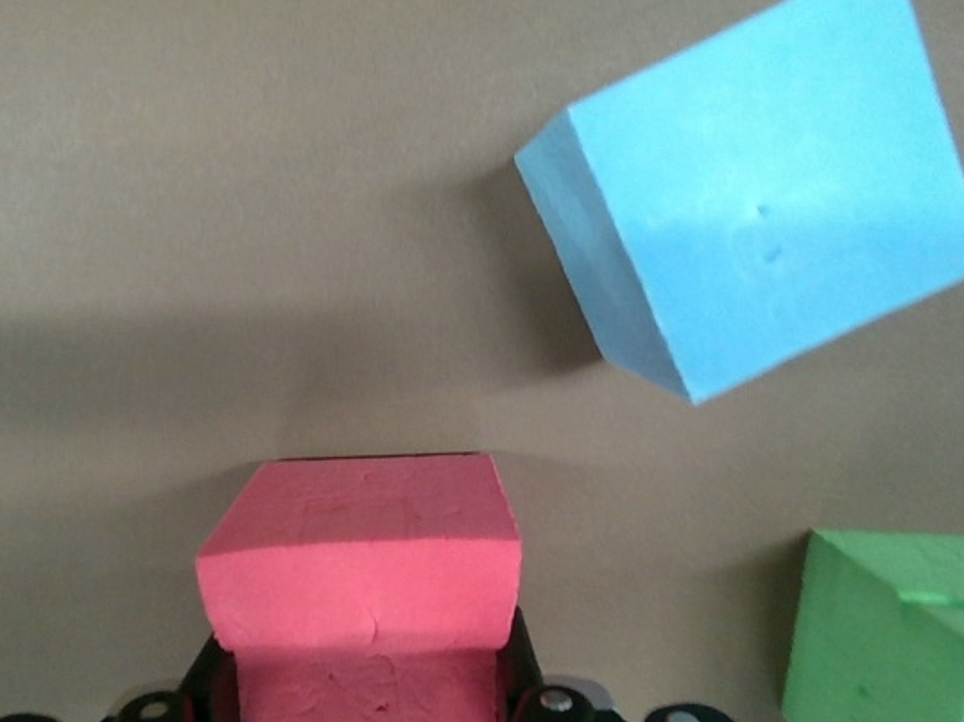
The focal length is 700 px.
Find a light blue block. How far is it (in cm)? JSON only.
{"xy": [755, 203], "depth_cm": 12.4}
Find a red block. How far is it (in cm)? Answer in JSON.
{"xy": [362, 570], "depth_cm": 12.6}
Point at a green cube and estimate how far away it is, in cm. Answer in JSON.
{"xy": [889, 663], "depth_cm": 16.1}
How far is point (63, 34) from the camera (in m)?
0.171
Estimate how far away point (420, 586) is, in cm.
12.7
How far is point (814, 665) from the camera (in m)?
0.190
